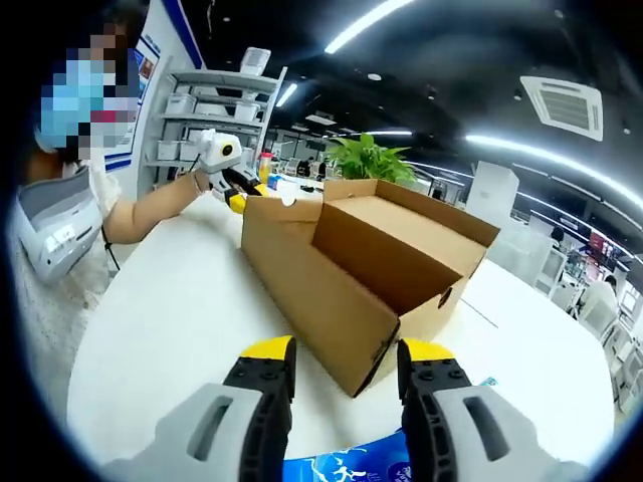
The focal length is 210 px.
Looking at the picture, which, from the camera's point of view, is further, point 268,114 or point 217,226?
point 268,114

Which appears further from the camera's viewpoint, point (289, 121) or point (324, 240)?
point (289, 121)

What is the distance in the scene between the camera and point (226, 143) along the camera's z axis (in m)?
0.310

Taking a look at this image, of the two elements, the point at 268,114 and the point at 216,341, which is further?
the point at 268,114

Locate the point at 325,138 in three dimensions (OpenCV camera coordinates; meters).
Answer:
(-0.338, -2.701, 4.860)

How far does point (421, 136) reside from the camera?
4.403m

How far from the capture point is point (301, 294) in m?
0.188

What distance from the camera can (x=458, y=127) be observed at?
10.404 feet

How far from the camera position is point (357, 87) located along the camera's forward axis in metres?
3.122

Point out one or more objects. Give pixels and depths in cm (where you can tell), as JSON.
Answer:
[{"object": "green plant", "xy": [367, 161], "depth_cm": 75.7}, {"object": "blue-and-white soft packet", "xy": [347, 467]}, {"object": "box", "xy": [342, 291], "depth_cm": 14.6}]

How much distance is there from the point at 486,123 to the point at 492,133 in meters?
0.330

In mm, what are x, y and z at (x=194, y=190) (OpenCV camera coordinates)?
(-313, -119, 371)

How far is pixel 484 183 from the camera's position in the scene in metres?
4.065

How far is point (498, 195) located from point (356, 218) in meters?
5.378

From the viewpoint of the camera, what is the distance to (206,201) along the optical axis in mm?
538

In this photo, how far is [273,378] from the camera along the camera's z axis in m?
0.069

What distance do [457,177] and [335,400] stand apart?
582.0 cm

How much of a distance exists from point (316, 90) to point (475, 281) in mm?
4593
